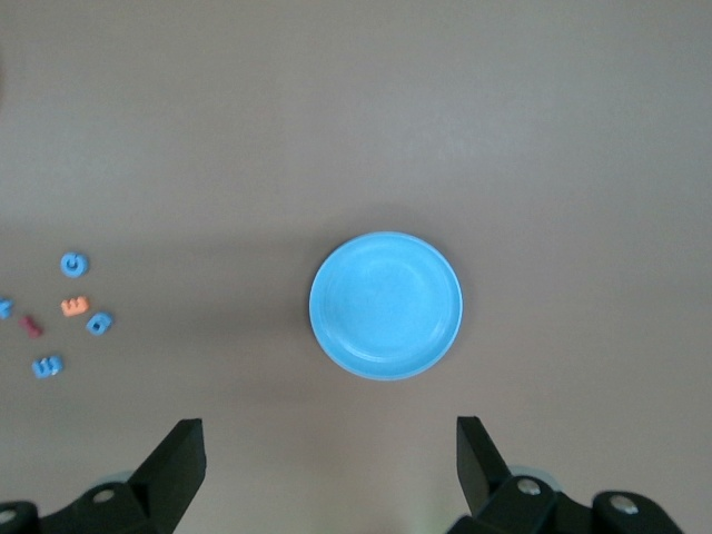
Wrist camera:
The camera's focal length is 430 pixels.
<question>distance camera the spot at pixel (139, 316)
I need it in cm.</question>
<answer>It's about 59.8 cm away.</answer>
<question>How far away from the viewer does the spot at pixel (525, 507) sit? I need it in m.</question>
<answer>Close to 0.096 m.</answer>
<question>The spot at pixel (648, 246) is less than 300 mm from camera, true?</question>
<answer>No</answer>
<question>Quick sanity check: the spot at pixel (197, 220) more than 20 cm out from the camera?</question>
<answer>Yes</answer>
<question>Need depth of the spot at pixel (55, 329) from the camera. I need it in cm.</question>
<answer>Looks like 60.7 cm.</answer>
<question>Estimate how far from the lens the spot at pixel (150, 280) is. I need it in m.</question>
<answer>About 0.587 m from the camera.</answer>
